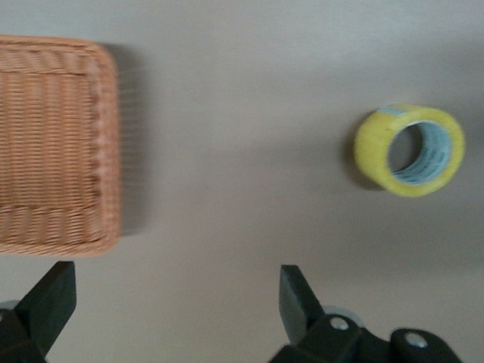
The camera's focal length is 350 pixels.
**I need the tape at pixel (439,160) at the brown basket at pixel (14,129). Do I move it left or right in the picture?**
Left

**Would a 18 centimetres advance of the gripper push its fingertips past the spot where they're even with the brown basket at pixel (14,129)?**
Nope

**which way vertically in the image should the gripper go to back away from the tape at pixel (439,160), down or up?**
Down

